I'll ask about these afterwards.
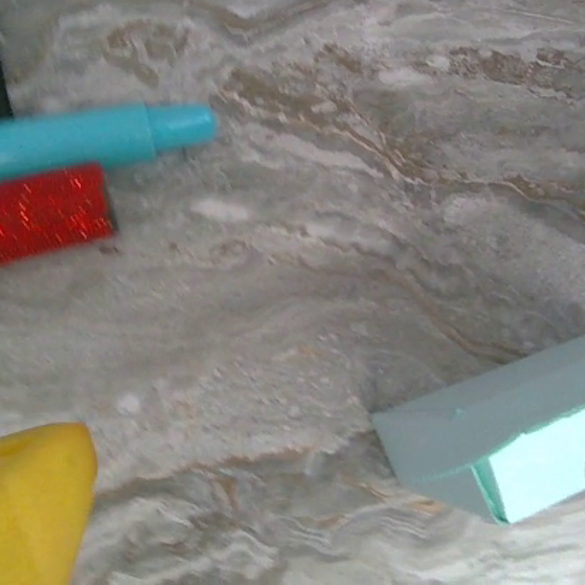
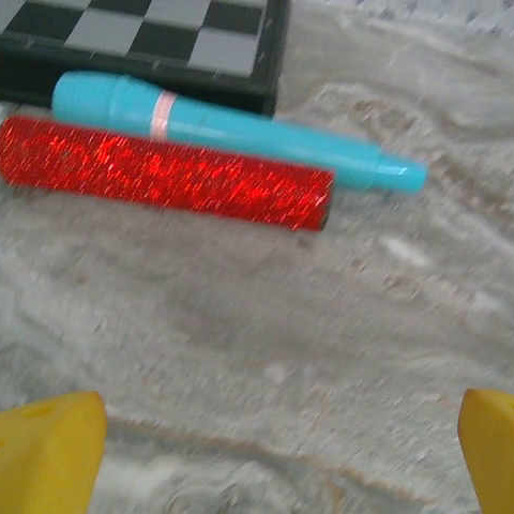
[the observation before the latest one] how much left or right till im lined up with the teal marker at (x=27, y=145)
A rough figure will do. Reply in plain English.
156 millimeters left to line up with the teal marker at (x=27, y=145).
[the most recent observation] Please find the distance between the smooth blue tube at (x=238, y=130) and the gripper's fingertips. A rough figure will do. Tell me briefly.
201 millimeters in a straight line.
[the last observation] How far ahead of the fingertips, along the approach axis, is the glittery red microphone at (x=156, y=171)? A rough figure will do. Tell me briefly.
Estimated 161 millimeters.
